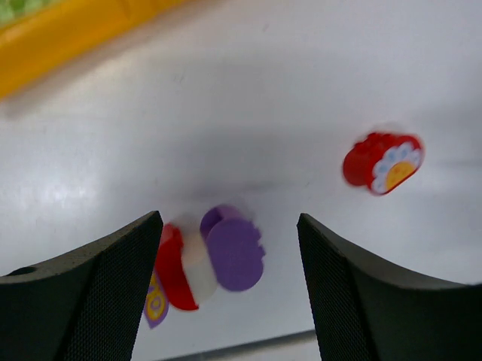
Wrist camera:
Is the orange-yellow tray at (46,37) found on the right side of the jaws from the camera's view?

No

